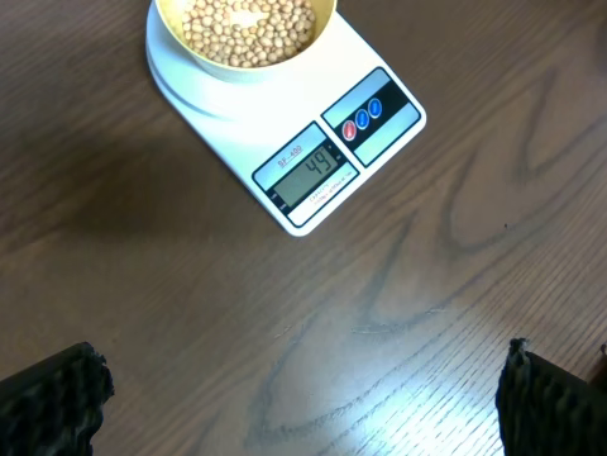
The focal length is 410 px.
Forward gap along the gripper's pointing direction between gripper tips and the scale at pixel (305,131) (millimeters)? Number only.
251
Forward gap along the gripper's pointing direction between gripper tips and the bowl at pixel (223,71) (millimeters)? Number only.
215
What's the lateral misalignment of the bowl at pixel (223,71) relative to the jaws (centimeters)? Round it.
5 left
